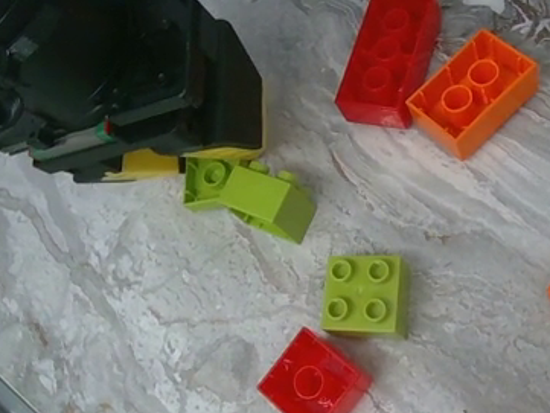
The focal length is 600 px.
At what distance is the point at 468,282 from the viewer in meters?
0.241

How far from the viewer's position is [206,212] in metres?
0.311

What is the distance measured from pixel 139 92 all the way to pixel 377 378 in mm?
146

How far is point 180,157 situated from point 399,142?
0.356 ft

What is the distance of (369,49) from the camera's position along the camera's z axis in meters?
0.279

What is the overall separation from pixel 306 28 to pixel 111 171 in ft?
0.439

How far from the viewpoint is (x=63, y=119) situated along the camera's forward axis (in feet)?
0.755

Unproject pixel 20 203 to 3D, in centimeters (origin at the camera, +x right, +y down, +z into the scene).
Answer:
(-15.2, -0.2, 37.2)

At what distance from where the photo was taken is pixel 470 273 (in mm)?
242

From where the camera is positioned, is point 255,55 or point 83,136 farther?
point 255,55

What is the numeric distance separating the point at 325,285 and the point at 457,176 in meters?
0.077

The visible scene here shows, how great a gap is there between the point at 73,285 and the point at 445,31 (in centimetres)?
23.6

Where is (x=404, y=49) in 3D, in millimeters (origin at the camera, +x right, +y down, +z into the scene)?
(61, -73, 275)

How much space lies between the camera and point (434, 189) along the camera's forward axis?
10.32 inches

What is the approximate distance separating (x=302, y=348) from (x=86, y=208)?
171mm

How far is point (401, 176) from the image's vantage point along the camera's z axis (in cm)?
27.2

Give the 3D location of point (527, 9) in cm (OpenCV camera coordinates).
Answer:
(12.1, -9.4, 27.5)

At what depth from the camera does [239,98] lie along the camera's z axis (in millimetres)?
262

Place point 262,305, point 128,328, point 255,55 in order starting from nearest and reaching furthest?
1. point 262,305
2. point 128,328
3. point 255,55

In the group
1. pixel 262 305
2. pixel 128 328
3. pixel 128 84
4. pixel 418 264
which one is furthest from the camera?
pixel 128 328

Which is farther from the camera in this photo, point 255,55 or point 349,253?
point 255,55

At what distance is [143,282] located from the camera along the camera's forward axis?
312 millimetres

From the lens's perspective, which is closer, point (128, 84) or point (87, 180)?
point (128, 84)
